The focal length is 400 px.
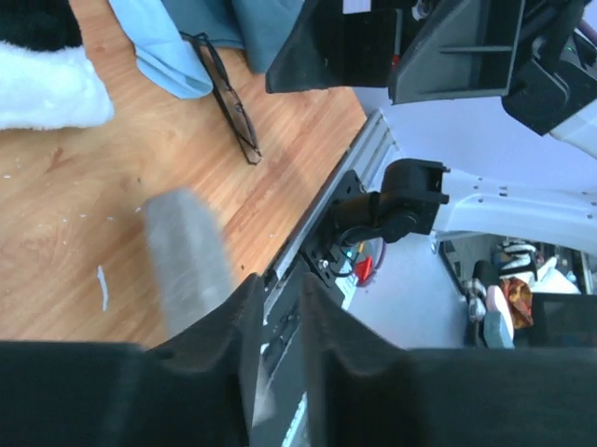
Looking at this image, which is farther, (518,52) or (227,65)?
(227,65)

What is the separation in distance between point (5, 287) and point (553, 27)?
1.356 ft

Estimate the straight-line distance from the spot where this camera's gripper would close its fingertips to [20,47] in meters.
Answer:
0.175

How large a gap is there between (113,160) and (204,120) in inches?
4.64

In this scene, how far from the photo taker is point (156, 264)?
0.324 metres

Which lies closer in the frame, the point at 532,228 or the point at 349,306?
the point at 532,228

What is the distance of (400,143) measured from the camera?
80.9 centimetres

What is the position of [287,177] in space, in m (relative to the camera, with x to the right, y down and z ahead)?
(-0.014, -0.057, 0.502)

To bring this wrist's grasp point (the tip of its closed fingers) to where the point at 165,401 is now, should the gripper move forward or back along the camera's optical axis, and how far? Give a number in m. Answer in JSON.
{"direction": "back", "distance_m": 0.111}

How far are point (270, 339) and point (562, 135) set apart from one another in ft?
1.078

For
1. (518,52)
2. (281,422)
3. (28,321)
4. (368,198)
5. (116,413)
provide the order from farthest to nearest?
(368,198), (281,422), (518,52), (28,321), (116,413)

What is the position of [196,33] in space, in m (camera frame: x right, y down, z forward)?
(-0.108, -0.199, 0.418)

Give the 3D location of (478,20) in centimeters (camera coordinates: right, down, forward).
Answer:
(9.4, -10.6, 21.3)

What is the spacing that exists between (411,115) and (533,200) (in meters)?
0.370

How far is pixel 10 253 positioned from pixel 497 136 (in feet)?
2.415

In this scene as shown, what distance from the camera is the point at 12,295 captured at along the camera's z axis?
0.247 metres

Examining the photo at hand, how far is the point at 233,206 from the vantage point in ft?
1.374

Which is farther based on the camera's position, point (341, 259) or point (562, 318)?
point (562, 318)

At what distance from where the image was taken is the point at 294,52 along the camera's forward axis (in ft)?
0.845

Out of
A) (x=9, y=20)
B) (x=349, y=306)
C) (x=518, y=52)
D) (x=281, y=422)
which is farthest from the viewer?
(x=349, y=306)

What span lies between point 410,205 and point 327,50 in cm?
23.3

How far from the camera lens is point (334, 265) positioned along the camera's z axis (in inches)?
20.83

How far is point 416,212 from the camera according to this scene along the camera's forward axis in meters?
0.462

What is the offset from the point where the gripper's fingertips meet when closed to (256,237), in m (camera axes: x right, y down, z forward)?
(-0.039, -0.005, 0.288)

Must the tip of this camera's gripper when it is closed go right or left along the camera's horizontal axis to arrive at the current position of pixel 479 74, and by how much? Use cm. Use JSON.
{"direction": "right", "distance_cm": 10.7}

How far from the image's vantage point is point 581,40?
32.9cm

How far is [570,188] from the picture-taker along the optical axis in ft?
2.343
